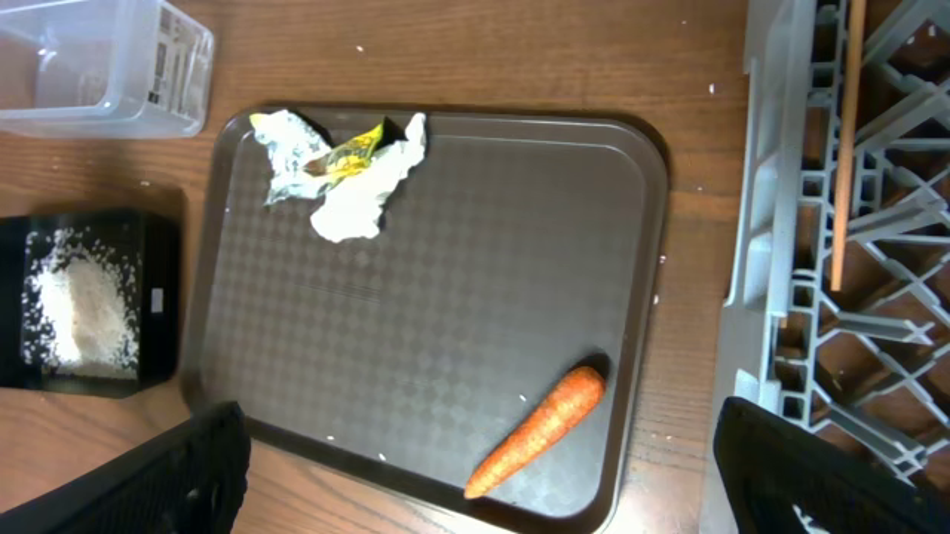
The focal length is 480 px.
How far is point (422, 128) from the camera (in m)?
0.39
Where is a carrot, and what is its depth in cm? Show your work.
Pixel: (575, 395)
Edges: (521, 425), (546, 450)
Size in pixels = √((546 - 521)² + (450 - 425)²) = 35 px
True size ≈ 2.3 cm
Depth = focal length · true size / size in pixels = 480 · 2.3 / 35 = 31.5 cm
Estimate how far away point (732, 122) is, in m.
0.32
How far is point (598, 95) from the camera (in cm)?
35.2
